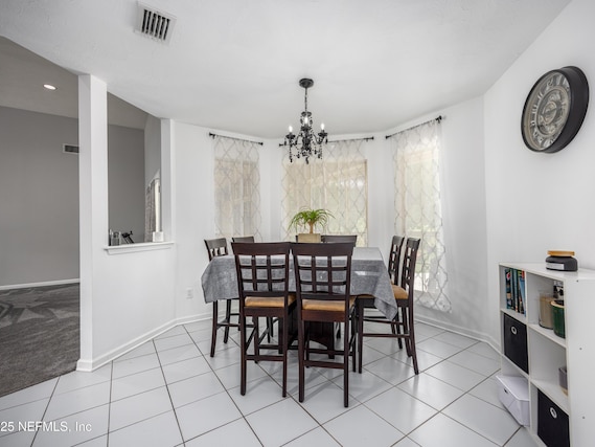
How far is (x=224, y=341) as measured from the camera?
2.77m

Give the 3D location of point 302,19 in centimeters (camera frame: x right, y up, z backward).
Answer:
(4, 132, -170)

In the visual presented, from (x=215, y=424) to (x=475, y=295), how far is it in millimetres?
2646

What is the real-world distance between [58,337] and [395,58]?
4.29m

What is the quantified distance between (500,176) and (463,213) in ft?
1.80

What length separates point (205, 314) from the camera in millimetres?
3588

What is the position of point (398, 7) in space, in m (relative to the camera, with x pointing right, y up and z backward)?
(0.63, 1.32, -1.58)

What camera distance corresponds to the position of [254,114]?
3.25 metres

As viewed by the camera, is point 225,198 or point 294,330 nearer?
point 294,330

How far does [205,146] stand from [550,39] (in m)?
3.57

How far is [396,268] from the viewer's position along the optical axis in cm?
263

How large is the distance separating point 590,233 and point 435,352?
5.26 ft

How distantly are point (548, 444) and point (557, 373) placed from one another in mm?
359

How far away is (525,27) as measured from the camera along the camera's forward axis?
1723 mm

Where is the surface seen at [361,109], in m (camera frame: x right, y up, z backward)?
(0.76, 1.34, -3.06)

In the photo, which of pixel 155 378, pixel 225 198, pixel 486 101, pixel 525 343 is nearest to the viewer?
pixel 525 343

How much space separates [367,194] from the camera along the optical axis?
12.4 ft

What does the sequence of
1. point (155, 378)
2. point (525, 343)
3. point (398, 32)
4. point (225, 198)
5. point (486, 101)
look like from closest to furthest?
point (525, 343), point (398, 32), point (155, 378), point (486, 101), point (225, 198)

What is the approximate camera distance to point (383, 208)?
12.1 feet

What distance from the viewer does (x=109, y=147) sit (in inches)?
216

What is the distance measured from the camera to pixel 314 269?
178cm

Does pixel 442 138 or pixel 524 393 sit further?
pixel 442 138

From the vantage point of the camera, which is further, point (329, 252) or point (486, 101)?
point (486, 101)
